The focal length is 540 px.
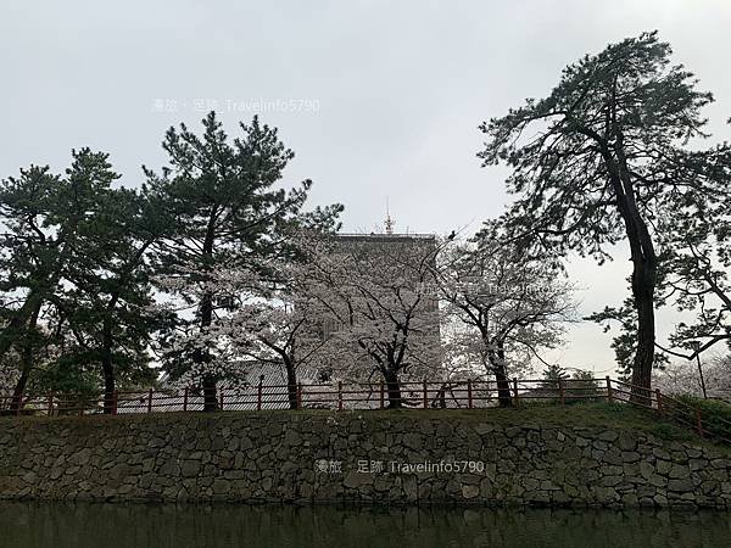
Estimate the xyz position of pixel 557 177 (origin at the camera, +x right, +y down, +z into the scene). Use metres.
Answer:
(5.61, -2.83, 15.81)

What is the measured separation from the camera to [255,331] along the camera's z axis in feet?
52.9

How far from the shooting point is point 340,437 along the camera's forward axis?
14.1m

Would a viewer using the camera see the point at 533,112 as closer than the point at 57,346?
Yes

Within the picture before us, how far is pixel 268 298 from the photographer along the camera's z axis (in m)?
16.8

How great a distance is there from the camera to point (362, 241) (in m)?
19.1

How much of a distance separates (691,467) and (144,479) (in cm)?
1350

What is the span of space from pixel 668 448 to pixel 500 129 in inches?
357

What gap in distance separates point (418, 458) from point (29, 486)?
10.9 metres

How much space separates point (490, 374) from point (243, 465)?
760cm

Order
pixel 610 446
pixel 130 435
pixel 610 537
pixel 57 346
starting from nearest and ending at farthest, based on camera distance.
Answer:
pixel 610 537 → pixel 610 446 → pixel 130 435 → pixel 57 346

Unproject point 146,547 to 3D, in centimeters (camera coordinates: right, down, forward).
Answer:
(-345, 431, 852)

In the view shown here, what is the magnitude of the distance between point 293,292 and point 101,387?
7801mm

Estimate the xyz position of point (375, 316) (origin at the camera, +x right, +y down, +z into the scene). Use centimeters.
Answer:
(31, 124, 1598)

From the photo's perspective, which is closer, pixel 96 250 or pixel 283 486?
pixel 283 486

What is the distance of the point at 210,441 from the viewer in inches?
580

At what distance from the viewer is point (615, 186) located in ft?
51.6

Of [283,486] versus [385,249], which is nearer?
[283,486]

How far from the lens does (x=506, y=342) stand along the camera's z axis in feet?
53.8

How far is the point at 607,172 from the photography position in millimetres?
15875

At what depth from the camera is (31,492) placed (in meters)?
14.9

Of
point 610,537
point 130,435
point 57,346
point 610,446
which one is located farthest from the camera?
point 57,346

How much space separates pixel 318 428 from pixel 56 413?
10.6 meters
